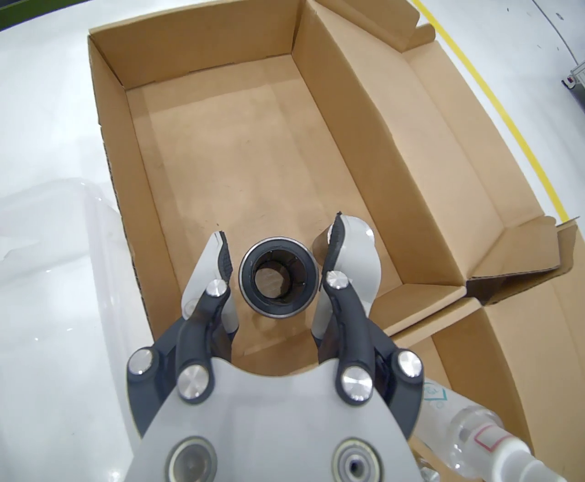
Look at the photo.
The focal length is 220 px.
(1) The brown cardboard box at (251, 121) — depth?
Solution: Approximately 24.1 centimeters.
